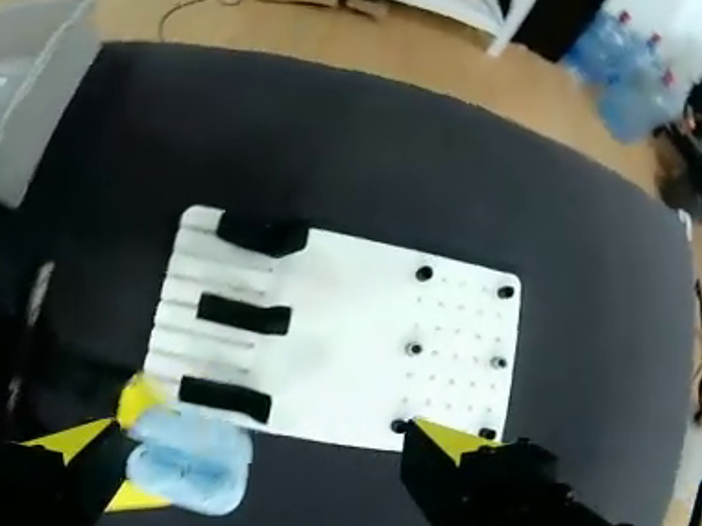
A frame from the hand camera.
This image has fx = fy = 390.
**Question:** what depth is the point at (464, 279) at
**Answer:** From the lens, the point at (464, 279) is about 12.7 in away.

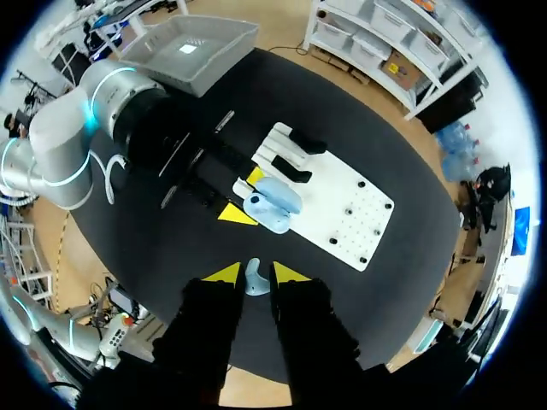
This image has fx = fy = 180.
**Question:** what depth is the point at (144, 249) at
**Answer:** From the lens, the point at (144, 249) is about 11.7 in away.

